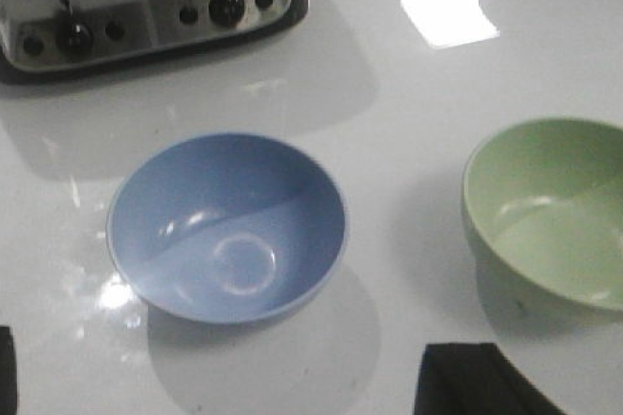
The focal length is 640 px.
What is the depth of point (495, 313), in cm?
37.6
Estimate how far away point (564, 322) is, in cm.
37.1
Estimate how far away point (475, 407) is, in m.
0.09
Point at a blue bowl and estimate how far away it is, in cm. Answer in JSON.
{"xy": [228, 225], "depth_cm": 42.1}
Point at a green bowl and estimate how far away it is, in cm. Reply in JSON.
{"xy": [555, 187], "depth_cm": 40.4}
